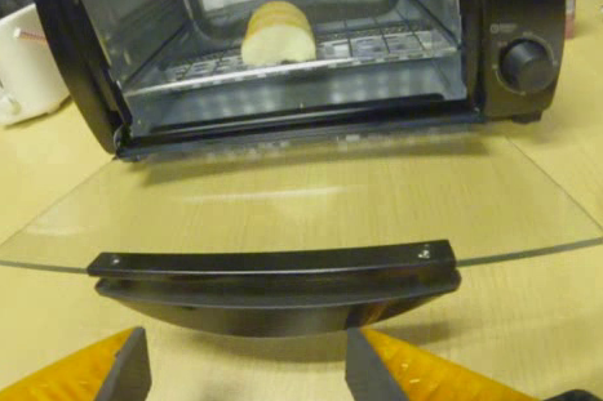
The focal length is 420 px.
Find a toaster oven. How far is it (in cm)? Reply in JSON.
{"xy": [515, 13], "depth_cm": 21.6}
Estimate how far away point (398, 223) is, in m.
0.250
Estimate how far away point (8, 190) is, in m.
0.410
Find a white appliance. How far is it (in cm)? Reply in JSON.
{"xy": [10, 62], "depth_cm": 49.7}
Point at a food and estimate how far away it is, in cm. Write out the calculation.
Pixel: (278, 34)
Edges: (243, 37), (311, 28)
Size in the image = sqrt((311 - 243)^2 + (37 - 28)^2) = 69 px
Actual size ≈ 4.7 cm
Distance from the camera = focal length * actual size / size in the image = 420 * 4.7 / 69 = 28.6 cm
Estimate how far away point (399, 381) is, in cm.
9.8
